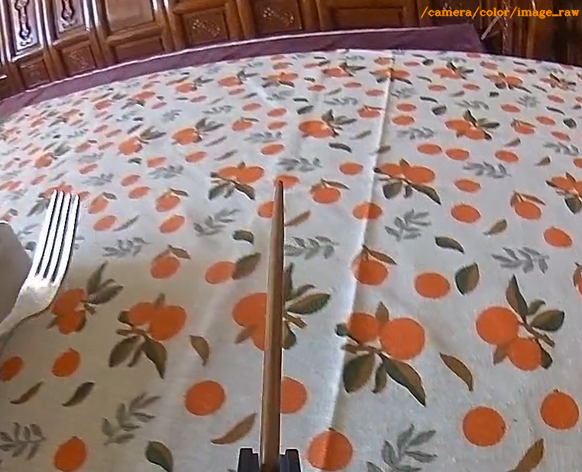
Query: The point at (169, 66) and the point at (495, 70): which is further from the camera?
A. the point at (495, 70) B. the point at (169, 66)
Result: B
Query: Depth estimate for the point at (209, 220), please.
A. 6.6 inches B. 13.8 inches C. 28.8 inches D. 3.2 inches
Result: B
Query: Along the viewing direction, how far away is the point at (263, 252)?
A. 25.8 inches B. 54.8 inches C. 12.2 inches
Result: C
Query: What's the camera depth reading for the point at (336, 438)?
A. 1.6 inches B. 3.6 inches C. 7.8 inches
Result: C
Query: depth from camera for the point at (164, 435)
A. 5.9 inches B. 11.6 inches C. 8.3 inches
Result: C
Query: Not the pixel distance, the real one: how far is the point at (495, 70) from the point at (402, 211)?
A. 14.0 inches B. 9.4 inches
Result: A
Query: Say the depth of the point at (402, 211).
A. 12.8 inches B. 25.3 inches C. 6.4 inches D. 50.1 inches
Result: A
